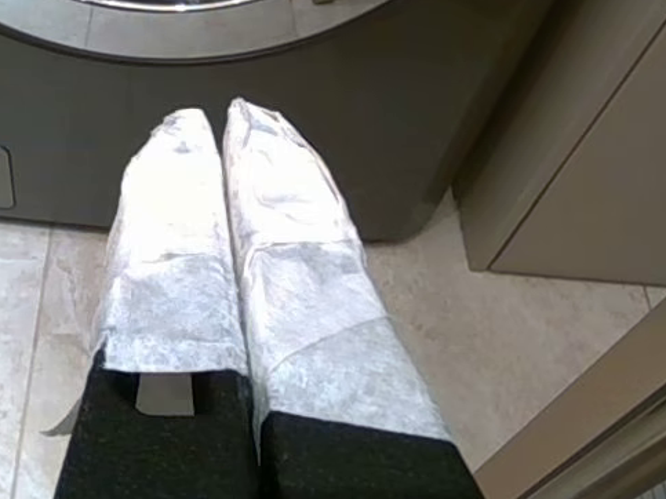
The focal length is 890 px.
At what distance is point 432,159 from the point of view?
0.896m

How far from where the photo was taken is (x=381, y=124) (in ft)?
2.745

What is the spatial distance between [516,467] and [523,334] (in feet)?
1.314

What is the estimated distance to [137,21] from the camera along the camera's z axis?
672mm

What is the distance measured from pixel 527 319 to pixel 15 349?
21.63 inches

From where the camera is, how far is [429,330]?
3.300 ft

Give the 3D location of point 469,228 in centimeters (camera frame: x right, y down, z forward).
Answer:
(14.6, -2.8, 104.8)

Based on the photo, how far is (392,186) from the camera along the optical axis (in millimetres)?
927

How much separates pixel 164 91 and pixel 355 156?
0.203 metres

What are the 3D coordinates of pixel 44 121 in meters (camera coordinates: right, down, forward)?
(-0.266, -0.119, 0.794)

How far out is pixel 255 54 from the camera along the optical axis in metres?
0.723

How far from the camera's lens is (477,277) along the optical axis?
1.049 metres

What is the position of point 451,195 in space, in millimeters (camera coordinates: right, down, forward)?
(132, -67, 1085)

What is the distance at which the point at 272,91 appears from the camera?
78.4 centimetres

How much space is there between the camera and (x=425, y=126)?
849 mm
